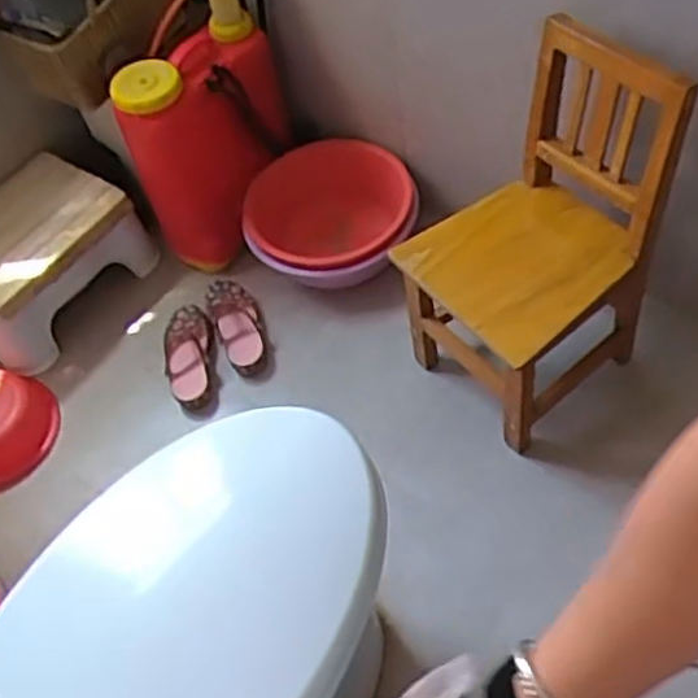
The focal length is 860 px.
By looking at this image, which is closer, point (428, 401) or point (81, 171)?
point (428, 401)

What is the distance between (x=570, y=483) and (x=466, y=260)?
1.372 ft

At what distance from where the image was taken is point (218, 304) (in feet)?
5.792

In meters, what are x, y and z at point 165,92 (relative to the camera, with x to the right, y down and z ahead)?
(-0.337, -0.471, 1.578)

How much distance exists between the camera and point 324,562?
110.8 cm

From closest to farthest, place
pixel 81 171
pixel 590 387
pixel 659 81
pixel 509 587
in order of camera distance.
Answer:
pixel 659 81 → pixel 509 587 → pixel 590 387 → pixel 81 171

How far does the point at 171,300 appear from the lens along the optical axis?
1.802 meters

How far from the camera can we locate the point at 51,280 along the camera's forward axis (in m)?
1.705

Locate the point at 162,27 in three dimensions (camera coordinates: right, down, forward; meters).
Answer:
(-0.359, -0.620, 1.656)

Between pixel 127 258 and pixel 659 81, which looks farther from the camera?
pixel 127 258

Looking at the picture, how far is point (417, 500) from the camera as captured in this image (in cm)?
145.1

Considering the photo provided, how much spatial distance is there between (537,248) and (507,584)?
0.543 meters

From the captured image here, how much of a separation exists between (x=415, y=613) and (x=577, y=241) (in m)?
0.644

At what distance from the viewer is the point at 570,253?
135.8cm

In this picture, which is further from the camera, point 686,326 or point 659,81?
point 686,326

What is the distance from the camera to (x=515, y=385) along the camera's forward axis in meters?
1.385

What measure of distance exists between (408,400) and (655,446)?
442mm

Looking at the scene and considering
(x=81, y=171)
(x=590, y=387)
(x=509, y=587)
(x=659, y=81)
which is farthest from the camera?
(x=81, y=171)

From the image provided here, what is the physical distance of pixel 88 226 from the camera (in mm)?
1668

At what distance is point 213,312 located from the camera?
1761mm

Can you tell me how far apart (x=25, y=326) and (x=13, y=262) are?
0.586 ft

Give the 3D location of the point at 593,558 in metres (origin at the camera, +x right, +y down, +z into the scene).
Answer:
(0.399, 0.342, 1.388)

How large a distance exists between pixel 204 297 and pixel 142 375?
0.679 ft
